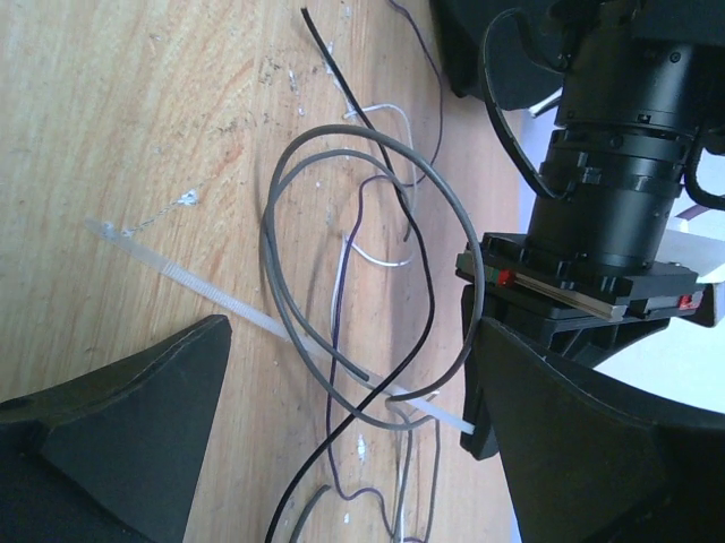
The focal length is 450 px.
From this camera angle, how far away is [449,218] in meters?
0.380

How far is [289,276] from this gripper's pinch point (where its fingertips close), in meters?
0.052

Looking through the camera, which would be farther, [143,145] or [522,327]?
[522,327]

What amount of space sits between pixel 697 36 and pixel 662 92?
0.022m

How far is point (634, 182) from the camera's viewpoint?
0.590 ft

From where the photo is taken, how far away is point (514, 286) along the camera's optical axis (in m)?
0.197

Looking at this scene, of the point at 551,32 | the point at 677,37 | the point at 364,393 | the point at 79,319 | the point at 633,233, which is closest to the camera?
the point at 79,319

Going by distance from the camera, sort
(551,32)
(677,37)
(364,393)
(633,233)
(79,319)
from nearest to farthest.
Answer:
(79,319) → (677,37) → (633,233) → (551,32) → (364,393)

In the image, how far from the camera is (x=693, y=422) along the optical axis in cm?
6.6

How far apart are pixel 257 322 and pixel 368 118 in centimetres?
14.1

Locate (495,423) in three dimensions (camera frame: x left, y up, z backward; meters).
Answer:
(-0.038, -0.044, -0.129)

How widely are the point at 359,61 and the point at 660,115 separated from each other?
14.9 cm

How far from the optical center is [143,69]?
0.130 m

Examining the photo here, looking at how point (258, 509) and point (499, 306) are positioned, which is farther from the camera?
point (499, 306)

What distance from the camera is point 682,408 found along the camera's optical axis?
0.077 metres

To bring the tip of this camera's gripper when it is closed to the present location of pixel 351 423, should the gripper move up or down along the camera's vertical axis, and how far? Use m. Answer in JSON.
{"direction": "down", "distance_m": 0.062}

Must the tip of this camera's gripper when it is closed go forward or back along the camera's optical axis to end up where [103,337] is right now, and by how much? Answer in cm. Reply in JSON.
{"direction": "back", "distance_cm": 2.9}

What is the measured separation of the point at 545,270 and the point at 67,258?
172 mm

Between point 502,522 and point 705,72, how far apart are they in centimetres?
54.5

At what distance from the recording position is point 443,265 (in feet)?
1.208

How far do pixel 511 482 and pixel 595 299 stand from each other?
0.277 feet

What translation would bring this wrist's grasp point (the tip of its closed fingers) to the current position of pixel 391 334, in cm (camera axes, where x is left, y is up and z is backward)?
(-2.2, -2.0, -13.1)

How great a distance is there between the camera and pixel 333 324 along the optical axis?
8.72 inches

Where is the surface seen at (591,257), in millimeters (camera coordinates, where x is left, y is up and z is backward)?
(-98, 7, -191)

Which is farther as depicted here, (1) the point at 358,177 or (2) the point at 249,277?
(1) the point at 358,177

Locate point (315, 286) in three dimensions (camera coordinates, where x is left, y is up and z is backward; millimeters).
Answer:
(23, -6, -208)

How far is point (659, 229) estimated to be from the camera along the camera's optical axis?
0.192m
